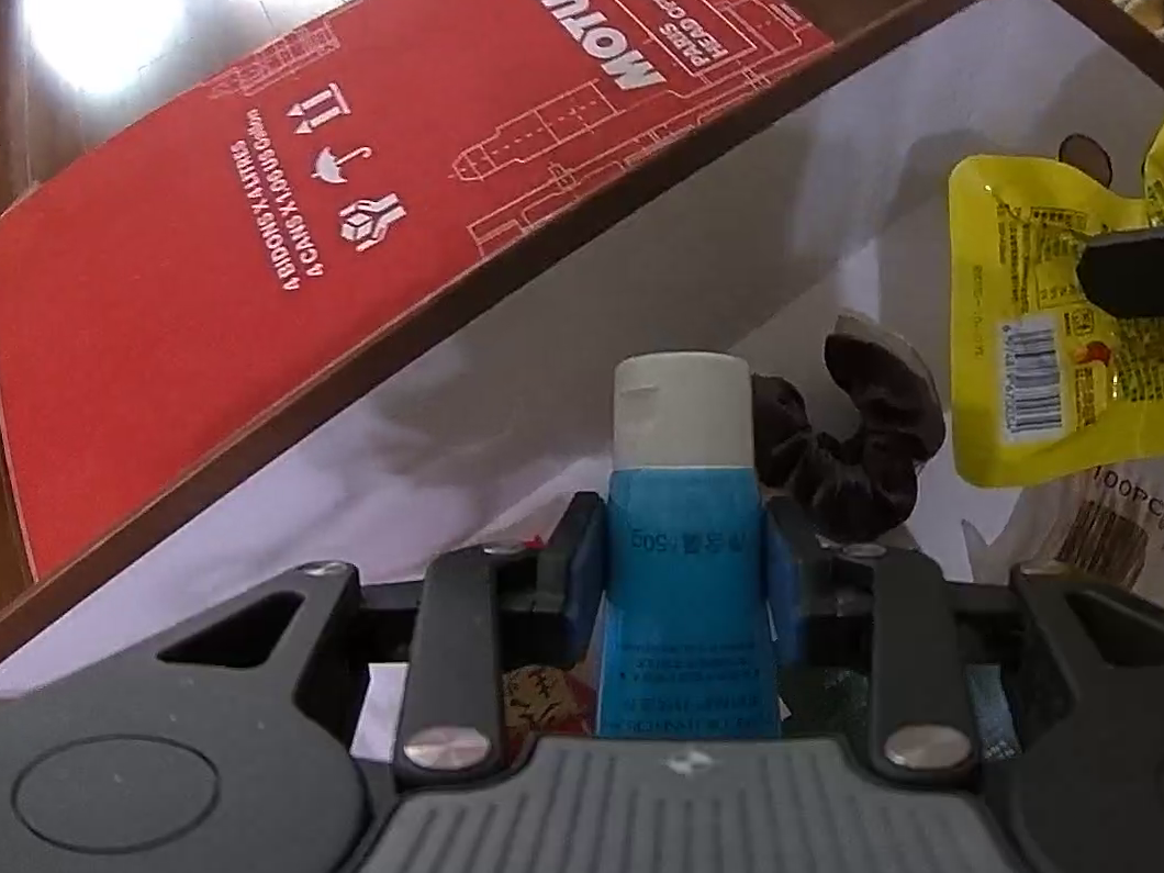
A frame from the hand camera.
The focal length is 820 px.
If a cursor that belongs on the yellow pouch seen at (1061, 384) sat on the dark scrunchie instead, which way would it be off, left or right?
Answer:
Left
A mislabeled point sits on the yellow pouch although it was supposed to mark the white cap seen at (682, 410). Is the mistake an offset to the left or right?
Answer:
Right
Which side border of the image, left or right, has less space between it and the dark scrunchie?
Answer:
Right
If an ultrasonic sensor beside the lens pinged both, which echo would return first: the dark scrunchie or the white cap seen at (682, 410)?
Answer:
The white cap
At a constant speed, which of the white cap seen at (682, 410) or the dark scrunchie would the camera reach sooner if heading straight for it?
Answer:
The white cap
